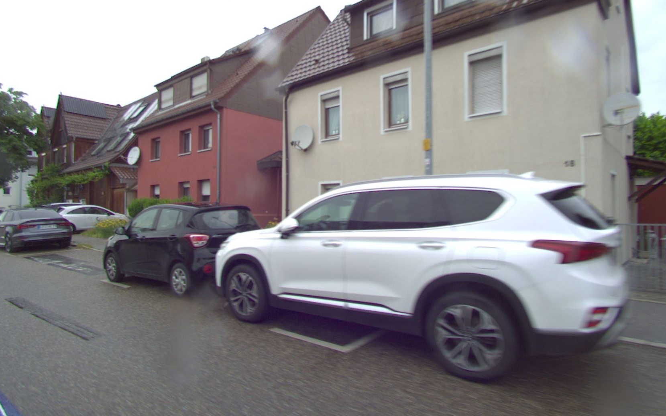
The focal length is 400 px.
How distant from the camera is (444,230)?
11.6ft

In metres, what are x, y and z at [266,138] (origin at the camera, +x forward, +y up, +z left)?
(17.89, 3.05, 3.02)

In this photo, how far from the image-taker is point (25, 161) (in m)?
27.1

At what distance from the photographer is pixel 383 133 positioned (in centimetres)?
1108

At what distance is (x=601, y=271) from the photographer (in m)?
2.96

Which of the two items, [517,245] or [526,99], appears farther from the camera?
[526,99]

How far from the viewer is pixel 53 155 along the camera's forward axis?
32219 millimetres

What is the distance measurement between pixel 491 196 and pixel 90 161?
1208 inches

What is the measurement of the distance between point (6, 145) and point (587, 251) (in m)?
33.9

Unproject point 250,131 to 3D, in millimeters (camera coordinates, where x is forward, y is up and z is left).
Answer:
(17221, 3254, 3588)

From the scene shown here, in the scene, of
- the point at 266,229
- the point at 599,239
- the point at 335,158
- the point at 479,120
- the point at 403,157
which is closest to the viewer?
the point at 599,239

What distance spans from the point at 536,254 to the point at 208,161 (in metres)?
15.6

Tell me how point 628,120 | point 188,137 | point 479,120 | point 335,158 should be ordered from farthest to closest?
point 188,137 > point 335,158 > point 479,120 > point 628,120

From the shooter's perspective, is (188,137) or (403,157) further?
(188,137)

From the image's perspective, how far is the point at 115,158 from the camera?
24109 mm

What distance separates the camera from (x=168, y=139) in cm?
1911

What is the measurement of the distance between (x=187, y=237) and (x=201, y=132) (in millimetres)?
12606

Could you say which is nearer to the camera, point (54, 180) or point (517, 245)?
point (517, 245)

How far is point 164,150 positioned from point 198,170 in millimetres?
3439

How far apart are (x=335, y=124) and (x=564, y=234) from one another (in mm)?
10245

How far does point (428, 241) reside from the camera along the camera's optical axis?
11.7 ft

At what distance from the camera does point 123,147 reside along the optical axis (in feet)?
81.7

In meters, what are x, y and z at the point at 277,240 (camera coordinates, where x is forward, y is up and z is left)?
(4.60, -0.36, 0.64)
